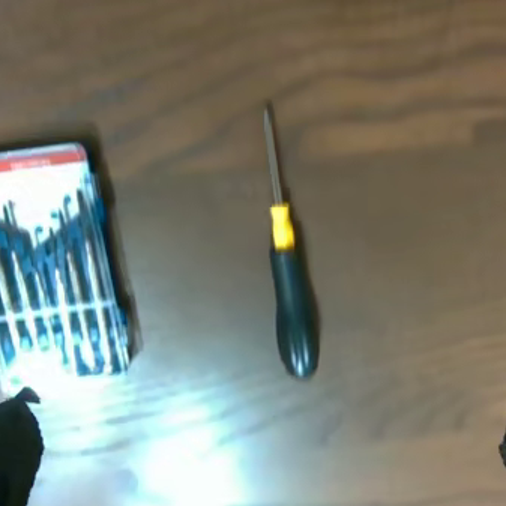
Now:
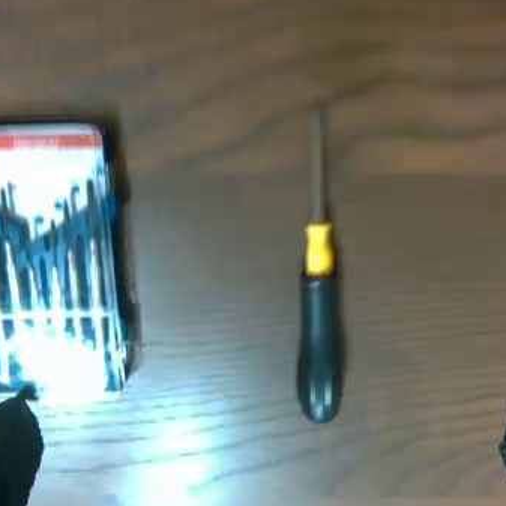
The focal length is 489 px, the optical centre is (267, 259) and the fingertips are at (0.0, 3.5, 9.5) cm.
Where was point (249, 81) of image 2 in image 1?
[206, 90]
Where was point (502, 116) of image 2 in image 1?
[424, 95]
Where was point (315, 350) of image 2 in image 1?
[290, 315]
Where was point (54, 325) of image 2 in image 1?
[61, 319]
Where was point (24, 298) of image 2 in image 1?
[33, 298]
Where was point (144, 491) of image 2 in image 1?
[158, 462]
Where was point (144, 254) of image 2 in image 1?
[133, 250]
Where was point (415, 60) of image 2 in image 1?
[344, 57]
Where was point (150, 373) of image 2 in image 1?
[151, 353]
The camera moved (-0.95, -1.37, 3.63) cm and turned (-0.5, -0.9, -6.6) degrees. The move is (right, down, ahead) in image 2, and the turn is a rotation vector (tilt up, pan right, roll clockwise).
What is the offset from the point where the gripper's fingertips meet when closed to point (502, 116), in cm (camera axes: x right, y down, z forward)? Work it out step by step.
In image 1: (424, 95)
Lens distortion: small
Corrected for the turn = (424, 95) rotated by (0.5, 0.9, 6.6) degrees = (451, 109)
Disparity in x = 451 - 502 = -51 px
Pixels from centre = 451 - 267 = 184 px
Depth = (focal length × move right - pixels from centre × move ahead) / disparity = (489 × (-0.95) - 184 × 3.63) / (-51) = (-464.55 - 667.92) / (-51) = -1132.47 / (-51) = 22.2 cm
Right of the camera ≈ 10.8 cm
Down from the camera ≈ -6.6 cm
From the fingertips = (right, down, depth) - fingertips = (10.8, -6.6, 22.2) - (0.0, 3.5, 9.5) = (10.8, -10.1, 12.7) cm
Would closing now pinch that exact spot? no
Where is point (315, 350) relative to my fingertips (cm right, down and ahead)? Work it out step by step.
In image 1: (290, 315)
Lens distortion: small
Corrected for the turn = (290, 315) rotated by (0.5, 0.9, 6.6) degrees = (291, 313)
Disparity in y = 313 - 350 = -37 px
Pixels from centre = 313 - 259 = 54 px
Depth = (focal length × move down - pixels from centre × move ahead) / disparity = (489 × (-1.37) - 54 × 3.63) / (-37) = (-669.93 - 196.02) / (-37) = -865.95 / (-37) = 23.4 cm
Right of the camera = (x - centre x) × depth / focal length = (315 - 267) × 23.4 / 489 = 2.3 cm
Down from the camera = (y - centre y) × depth / focal length = (350 - 259) × 23.4 / 489 = 4.4 cm
From the fingertips = (right, down, depth) - fingertips = (2.3, 4.4, 23.4) - (0.0, 3.5, 9.5) = (2.3, 0.9, 13.9) cm
Would closing now pinch that exact spot? no
